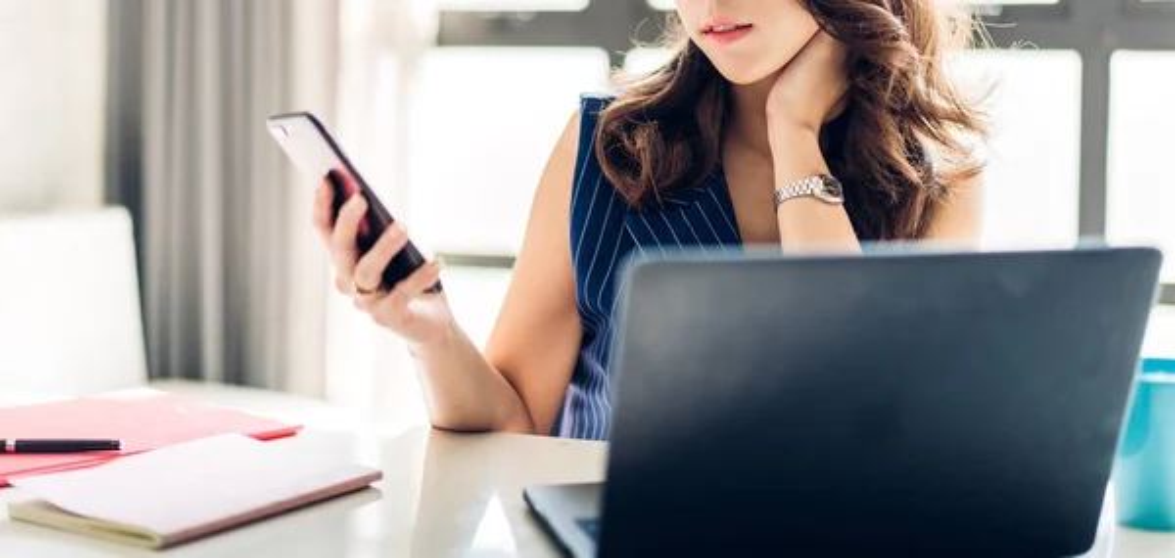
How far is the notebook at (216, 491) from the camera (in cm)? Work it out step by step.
Edge pixels: (8, 507), (379, 472)
True size: about 25.5 cm
Apparent size = sqrt((379 - 8)^2 + (507 - 472)^2) = 373 px
Focal length: about 1380 px
Depth = focal length * true size / apparent size = 1380 * 25.5 / 373 = 94.3 cm
